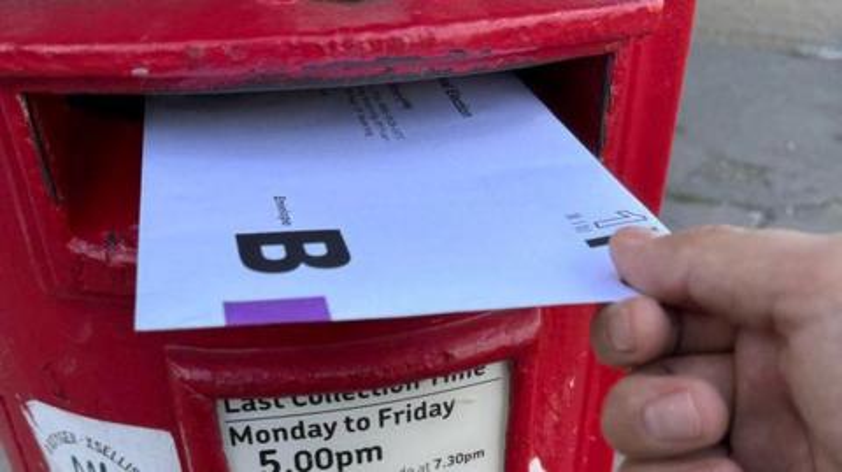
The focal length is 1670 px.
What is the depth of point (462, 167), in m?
0.583
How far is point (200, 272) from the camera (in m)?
0.515
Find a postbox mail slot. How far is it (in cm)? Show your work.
Location: (114, 150)
Edge pixels: (51, 197), (604, 86)
Span in the image = √((604 - 51)² + (197 - 86)²) = 564 px
Real span ≈ 21.5 cm
Distance = focal length · real span / span in the image = 1670 · 21.5 / 564 = 63.7 cm
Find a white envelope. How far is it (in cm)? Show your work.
Location: (372, 206)
Edge pixels: (141, 211), (635, 200)
Span in the image = √((635 - 141)² + (211 - 200)²) = 494 px
Real span ≈ 16.5 cm
Distance = focal length · real span / span in the image = 1670 · 16.5 / 494 = 55.8 cm
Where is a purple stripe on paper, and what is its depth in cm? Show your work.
Location: (276, 311)
Edge pixels: (225, 314), (328, 309)
Span in the image = √((328 - 225)² + (314 - 309)²) = 103 px
Real span ≈ 3.1 cm
Distance = focal length · real span / span in the image = 1670 · 3.1 / 103 = 50.3 cm
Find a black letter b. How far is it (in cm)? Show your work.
Location: (292, 250)
Edge pixels: (239, 251), (346, 250)
Span in the image = √((346 - 239)² + (251 - 250)²) = 107 px
Real span ≈ 3.4 cm
Distance = focal length · real span / span in the image = 1670 · 3.4 / 107 = 53.1 cm
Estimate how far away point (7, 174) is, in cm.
59.1
